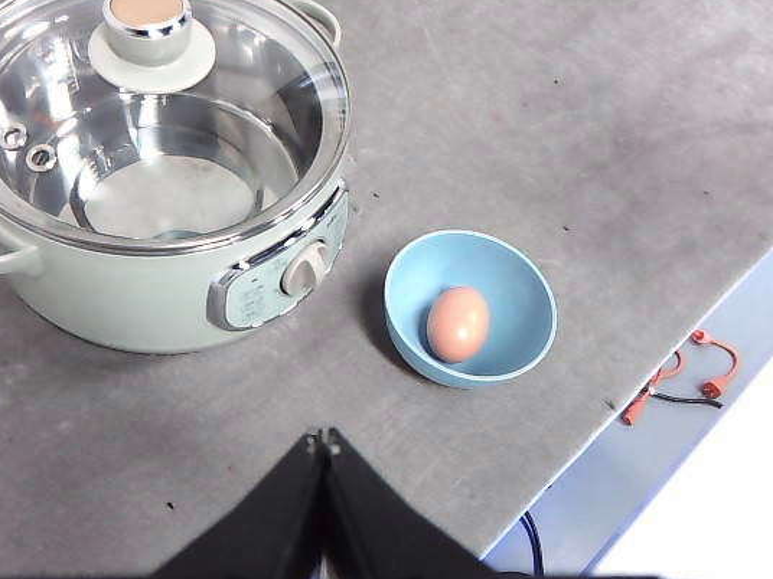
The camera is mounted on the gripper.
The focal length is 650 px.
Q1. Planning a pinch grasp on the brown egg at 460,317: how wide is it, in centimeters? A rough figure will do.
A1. approx. 4 cm

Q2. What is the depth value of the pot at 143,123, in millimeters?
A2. approx. 489 mm

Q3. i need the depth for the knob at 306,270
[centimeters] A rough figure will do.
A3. approx. 39 cm

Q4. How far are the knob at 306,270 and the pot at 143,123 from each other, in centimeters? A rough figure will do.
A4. approx. 19 cm

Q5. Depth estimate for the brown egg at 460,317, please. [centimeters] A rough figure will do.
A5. approx. 45 cm

